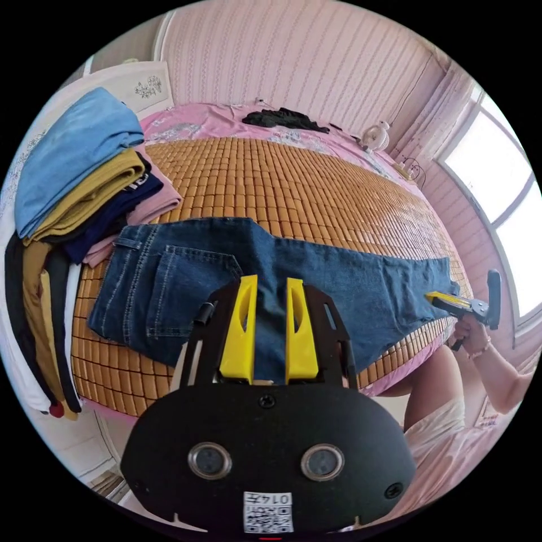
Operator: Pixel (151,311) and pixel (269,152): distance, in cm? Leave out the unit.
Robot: 70.1
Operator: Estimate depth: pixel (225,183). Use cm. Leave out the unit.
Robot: 41.7
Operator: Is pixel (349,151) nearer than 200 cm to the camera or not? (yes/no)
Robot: yes
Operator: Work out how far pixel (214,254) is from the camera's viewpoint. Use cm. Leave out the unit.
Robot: 27.1
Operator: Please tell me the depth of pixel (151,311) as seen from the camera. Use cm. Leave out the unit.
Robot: 20.8
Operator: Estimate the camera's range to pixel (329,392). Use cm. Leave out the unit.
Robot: 4.9
